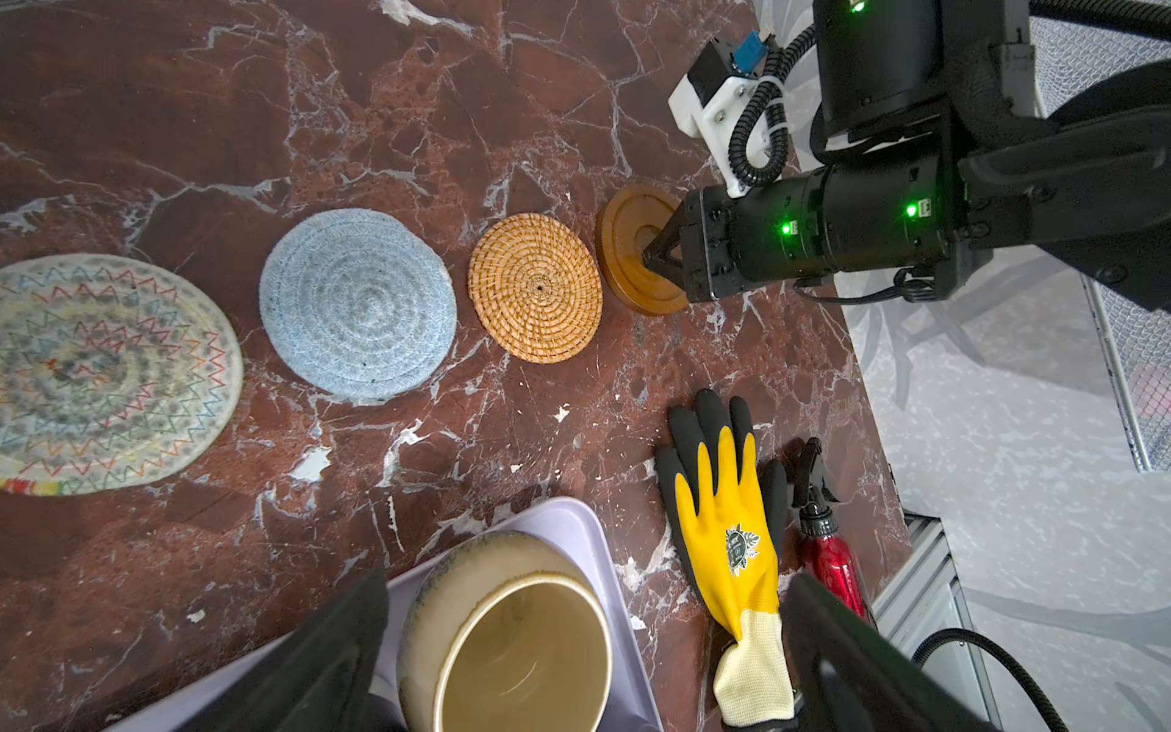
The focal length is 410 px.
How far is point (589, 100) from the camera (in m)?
0.360
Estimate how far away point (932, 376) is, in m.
0.514
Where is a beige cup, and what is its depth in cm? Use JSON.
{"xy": [506, 631], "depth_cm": 25.1}
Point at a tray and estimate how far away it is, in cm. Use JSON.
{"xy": [558, 520], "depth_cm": 29.0}
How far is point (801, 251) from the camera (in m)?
0.229
